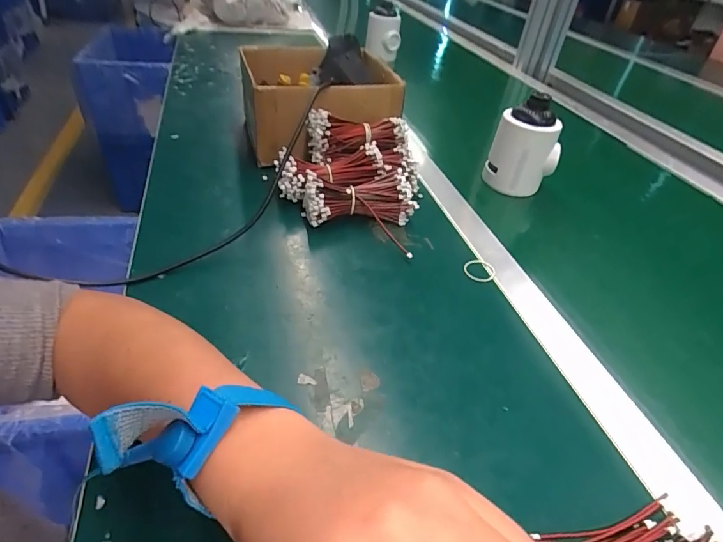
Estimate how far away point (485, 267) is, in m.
0.45
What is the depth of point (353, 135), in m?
0.53
